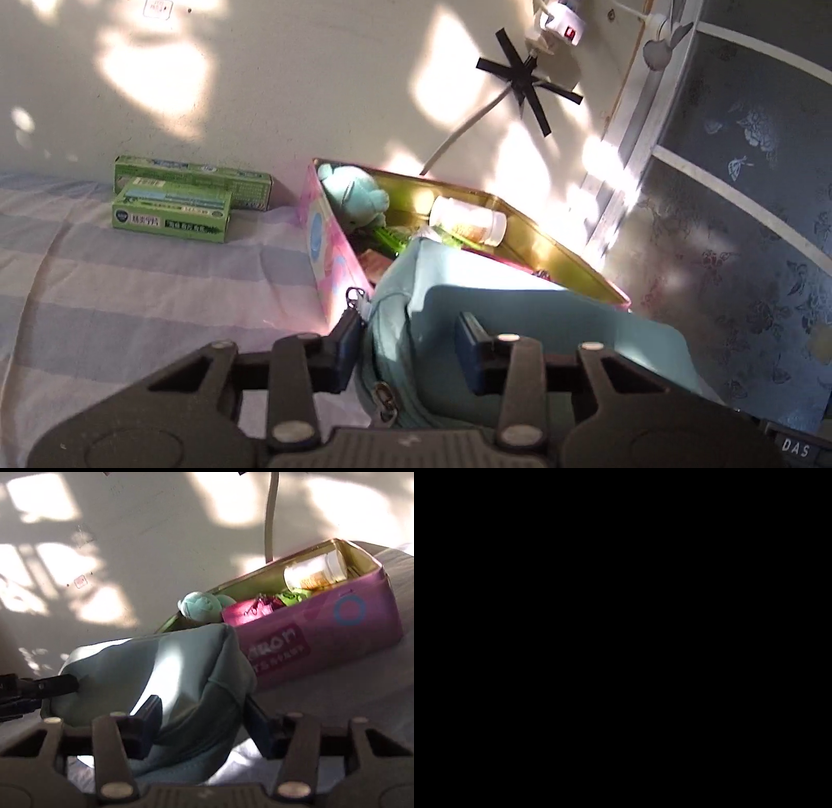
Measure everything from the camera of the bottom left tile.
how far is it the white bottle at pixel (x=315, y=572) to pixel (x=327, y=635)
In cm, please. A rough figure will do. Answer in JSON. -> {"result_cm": 24}
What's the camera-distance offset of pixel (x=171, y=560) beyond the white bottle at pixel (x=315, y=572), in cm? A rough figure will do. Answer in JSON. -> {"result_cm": 12}
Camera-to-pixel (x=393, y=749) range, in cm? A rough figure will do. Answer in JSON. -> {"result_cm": 7}
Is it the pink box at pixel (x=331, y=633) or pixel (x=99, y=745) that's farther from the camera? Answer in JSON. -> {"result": "pink box at pixel (x=331, y=633)"}
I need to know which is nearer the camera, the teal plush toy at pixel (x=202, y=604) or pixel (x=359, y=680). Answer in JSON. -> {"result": "pixel (x=359, y=680)"}
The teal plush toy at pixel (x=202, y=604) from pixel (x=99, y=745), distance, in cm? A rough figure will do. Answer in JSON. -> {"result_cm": 40}
